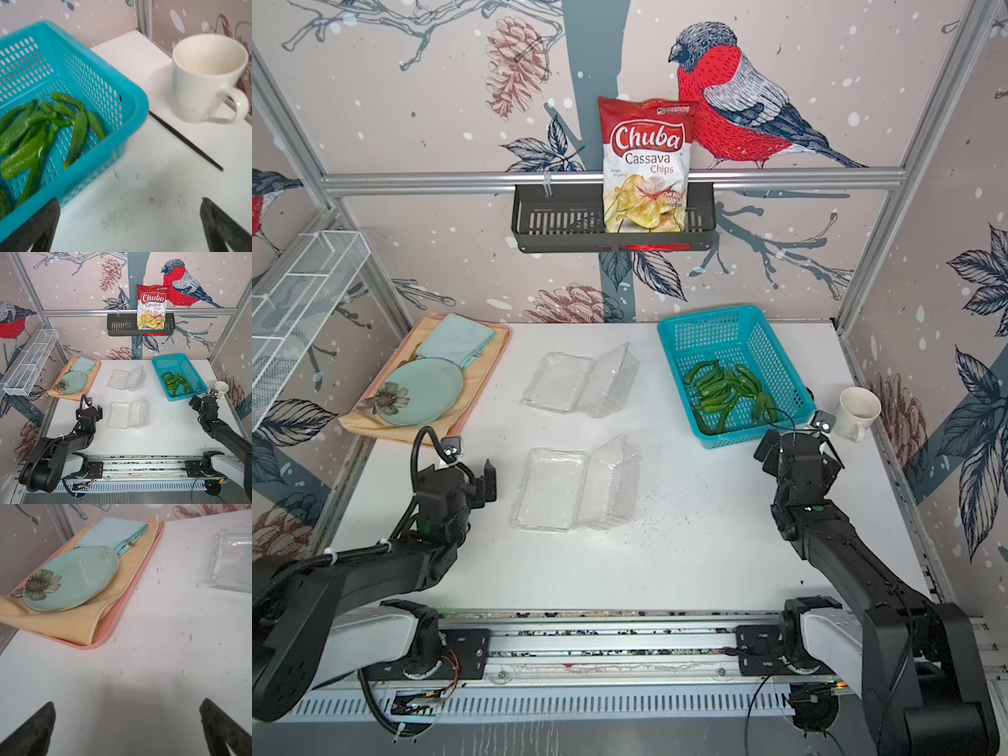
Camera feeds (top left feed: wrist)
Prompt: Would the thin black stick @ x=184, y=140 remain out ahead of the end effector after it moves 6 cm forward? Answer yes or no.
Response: yes

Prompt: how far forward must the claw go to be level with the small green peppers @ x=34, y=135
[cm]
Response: Estimated 14.7 cm.

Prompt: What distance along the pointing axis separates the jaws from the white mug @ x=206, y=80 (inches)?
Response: Around 3.6 in to go.

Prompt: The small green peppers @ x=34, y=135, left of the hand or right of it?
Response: Left.

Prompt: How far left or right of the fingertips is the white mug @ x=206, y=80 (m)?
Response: It comes to 0.081 m right.

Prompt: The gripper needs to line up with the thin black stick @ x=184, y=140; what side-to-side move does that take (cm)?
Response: I'd say 8.5 cm right.

